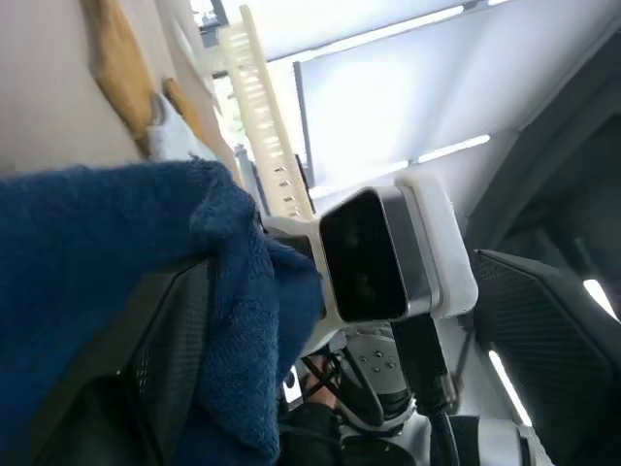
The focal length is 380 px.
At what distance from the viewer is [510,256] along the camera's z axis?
91 millimetres

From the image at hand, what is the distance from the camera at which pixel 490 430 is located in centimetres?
32.2

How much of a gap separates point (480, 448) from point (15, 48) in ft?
1.295

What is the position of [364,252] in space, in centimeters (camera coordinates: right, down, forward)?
(1.8, 0.6, 13.0)

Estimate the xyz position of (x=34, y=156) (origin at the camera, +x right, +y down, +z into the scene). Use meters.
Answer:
(-0.099, -0.028, 0.133)

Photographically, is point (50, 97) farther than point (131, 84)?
No

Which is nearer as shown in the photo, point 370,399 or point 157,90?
point 370,399

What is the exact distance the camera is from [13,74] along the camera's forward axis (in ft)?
0.447

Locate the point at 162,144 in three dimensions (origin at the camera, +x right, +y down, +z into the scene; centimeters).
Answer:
(-9.9, -6.1, 25.0)

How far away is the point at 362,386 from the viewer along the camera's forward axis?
270 millimetres

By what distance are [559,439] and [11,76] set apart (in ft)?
0.634

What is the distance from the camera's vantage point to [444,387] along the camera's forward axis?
5.22 inches

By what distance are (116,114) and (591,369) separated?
0.816ft

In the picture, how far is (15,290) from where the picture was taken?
0.274ft

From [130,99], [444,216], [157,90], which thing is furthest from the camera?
[157,90]

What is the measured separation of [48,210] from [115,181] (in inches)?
0.65

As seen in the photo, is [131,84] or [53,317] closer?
[53,317]

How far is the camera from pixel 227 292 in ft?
0.318

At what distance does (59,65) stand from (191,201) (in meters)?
0.132

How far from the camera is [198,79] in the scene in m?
0.614

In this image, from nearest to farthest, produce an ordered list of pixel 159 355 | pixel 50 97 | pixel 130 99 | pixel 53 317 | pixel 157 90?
pixel 159 355 < pixel 53 317 < pixel 50 97 < pixel 130 99 < pixel 157 90

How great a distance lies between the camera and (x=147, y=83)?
28.0 cm

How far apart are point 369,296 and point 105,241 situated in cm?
8.3
